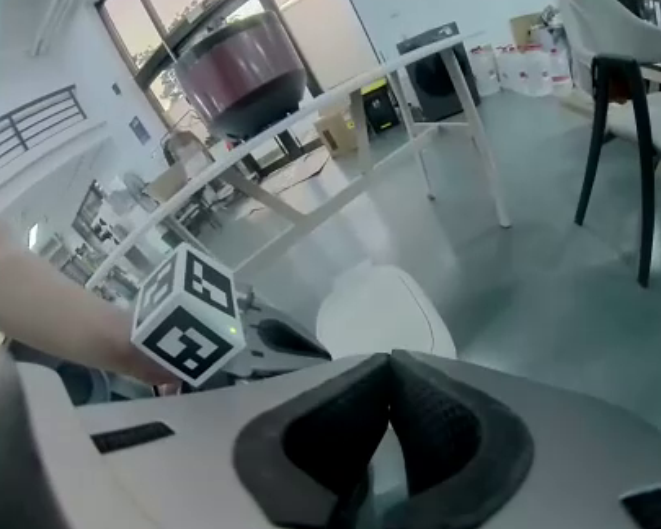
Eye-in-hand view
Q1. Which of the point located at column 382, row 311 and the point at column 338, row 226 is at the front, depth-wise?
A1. The nearer one is the point located at column 382, row 311.

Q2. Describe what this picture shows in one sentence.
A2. A tilted wide-angle view of a bright indoor room shows dark gripper fingers in the foreground, a person's arm beside a cube with printed markers, and a white-framed table with a dark red, rounded object at its edge.

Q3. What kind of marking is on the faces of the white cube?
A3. Black and white square marker patterns

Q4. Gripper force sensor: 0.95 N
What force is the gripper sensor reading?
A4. 0.95 N

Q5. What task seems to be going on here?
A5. Someone seems to be using hand-held grippers near a table, but the exact task isn't clear.

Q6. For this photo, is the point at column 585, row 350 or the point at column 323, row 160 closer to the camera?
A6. The point at column 585, row 350 is nearer the lens.

